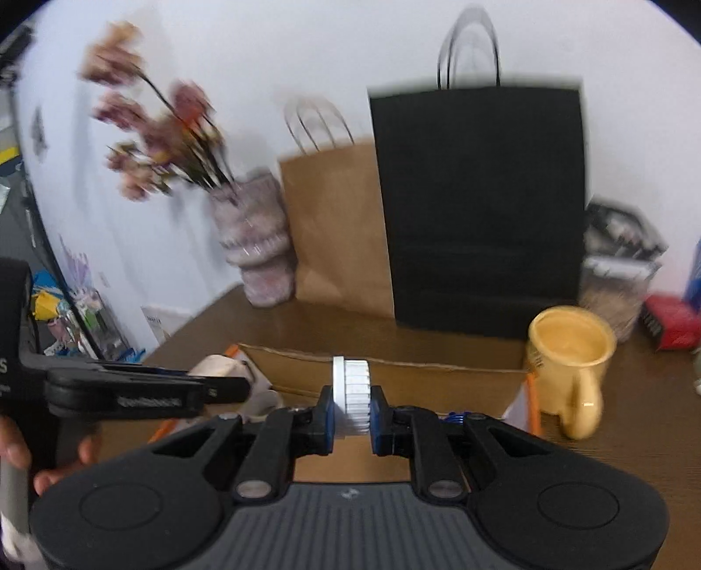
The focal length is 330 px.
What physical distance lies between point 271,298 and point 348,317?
6.74 inches

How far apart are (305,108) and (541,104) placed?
37.8 cm

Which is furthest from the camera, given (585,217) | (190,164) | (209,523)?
(190,164)

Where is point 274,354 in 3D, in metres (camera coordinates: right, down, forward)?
(-0.091, 0.044, 0.373)

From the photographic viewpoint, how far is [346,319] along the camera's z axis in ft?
1.730

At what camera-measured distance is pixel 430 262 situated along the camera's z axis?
16.25 inches

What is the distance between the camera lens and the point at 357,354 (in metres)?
0.450

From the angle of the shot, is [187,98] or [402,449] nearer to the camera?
[402,449]

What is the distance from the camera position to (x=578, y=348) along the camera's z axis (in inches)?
11.77

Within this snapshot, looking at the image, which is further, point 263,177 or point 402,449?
point 263,177

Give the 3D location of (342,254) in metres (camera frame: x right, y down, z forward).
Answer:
(-0.016, -0.098, 0.514)

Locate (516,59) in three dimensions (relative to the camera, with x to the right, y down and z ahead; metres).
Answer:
(0.219, -0.342, 0.290)

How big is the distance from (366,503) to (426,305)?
0.410 metres

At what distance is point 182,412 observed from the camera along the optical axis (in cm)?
15.2

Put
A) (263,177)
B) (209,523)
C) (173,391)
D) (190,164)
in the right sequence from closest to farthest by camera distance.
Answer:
(209,523), (173,391), (190,164), (263,177)

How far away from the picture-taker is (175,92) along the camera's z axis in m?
0.329

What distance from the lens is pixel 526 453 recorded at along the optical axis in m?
0.070

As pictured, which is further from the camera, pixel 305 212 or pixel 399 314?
pixel 305 212

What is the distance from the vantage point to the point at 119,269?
3.766 ft

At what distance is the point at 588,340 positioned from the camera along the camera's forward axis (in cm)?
28.5

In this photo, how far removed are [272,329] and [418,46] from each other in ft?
1.663

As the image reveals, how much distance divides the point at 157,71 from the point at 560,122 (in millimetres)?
851

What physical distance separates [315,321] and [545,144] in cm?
42.7
